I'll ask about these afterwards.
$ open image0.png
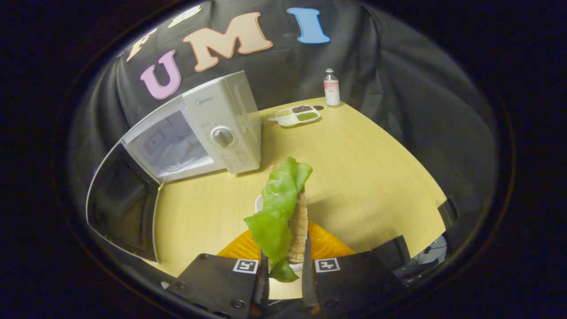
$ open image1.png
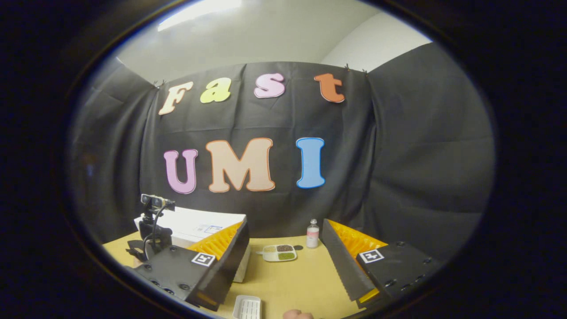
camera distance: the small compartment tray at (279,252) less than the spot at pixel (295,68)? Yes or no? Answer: yes
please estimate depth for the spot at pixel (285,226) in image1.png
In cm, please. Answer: 73.4cm
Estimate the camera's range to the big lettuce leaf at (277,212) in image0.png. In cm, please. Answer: 9.9cm
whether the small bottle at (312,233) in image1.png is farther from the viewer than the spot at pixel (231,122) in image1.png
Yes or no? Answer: no
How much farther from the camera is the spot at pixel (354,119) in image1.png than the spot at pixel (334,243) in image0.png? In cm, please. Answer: 72.9cm
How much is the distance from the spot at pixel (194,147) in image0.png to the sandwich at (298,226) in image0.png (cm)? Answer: 46.8cm
